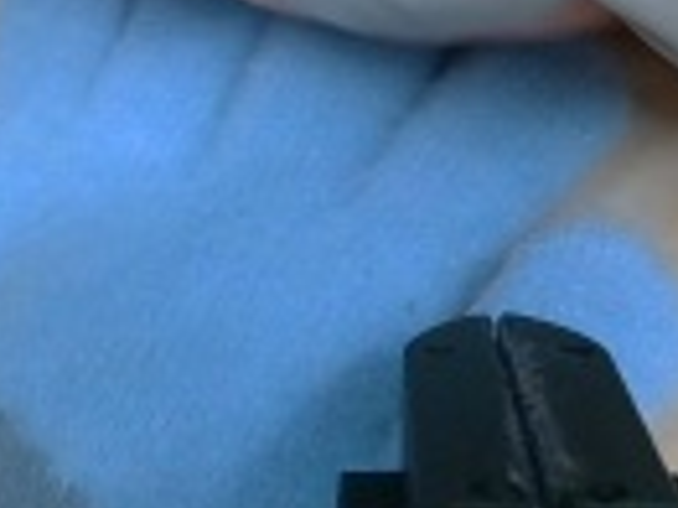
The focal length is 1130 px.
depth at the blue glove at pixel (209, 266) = 0.128 m.
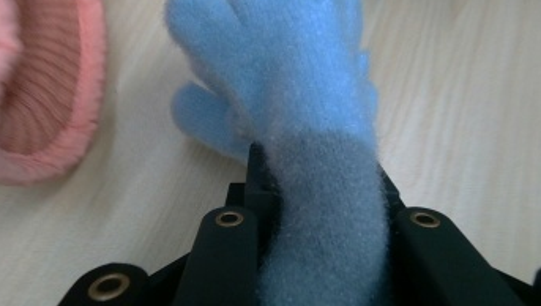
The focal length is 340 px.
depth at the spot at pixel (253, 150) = 0.096 m.
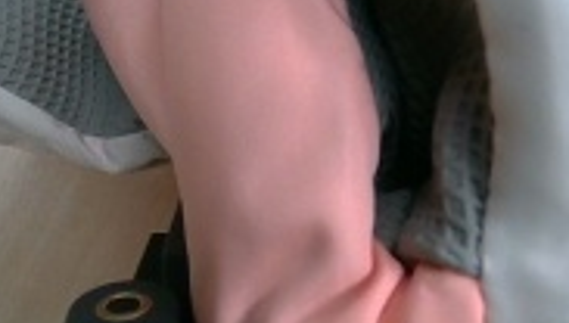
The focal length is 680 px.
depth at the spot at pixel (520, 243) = 0.062 m.
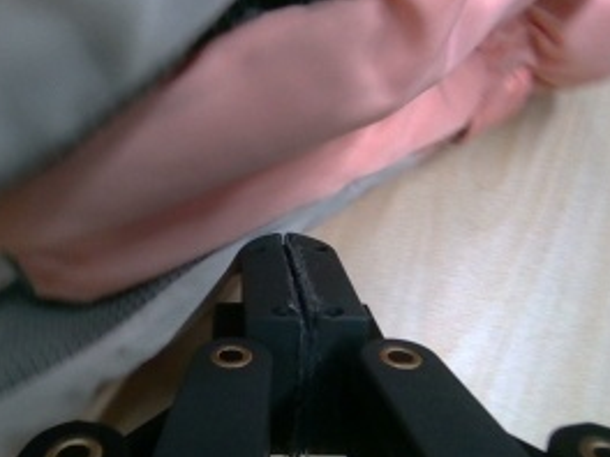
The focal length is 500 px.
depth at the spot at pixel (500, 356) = 0.131 m.
